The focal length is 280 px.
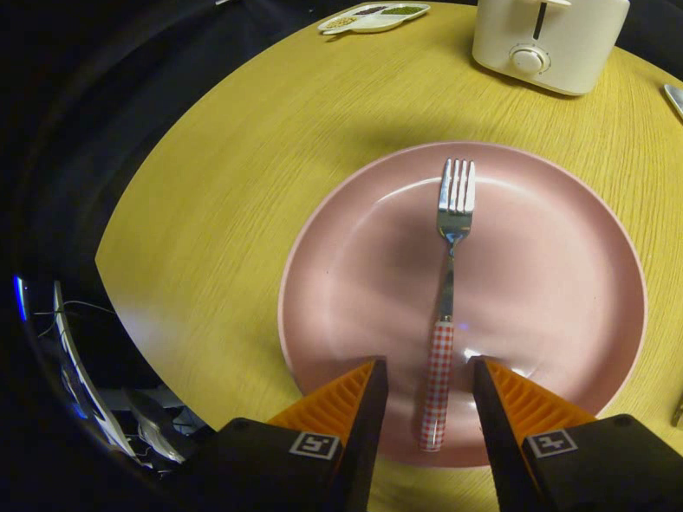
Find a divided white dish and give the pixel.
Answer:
(374, 17)

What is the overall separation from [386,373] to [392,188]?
121 mm

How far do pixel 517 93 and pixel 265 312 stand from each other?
290mm

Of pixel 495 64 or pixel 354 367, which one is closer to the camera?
pixel 354 367

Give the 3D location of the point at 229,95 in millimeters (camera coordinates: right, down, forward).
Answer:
(-182, -245, 314)

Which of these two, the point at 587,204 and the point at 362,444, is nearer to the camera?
the point at 362,444

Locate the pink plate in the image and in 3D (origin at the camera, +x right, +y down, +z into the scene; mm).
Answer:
[556,281], at (117, 17, 123)

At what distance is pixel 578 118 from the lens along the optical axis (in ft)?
0.50

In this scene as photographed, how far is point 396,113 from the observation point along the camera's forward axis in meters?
0.20

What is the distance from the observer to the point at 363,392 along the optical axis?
11.2cm

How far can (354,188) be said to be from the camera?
0.523 feet

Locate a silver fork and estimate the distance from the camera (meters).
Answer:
(448,281), 0.143 meters

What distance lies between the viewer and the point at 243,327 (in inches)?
7.42

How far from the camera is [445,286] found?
143 millimetres

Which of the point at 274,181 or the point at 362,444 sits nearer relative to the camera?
the point at 362,444

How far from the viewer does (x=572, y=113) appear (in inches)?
6.12

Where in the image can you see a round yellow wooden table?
(236, 194)

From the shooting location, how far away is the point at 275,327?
17.9 centimetres

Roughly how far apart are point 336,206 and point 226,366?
154 millimetres

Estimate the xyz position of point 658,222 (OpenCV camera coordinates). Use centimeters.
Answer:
(22.0, -3.1, 10.5)

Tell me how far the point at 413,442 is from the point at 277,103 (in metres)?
0.35

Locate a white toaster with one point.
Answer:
(548,25)
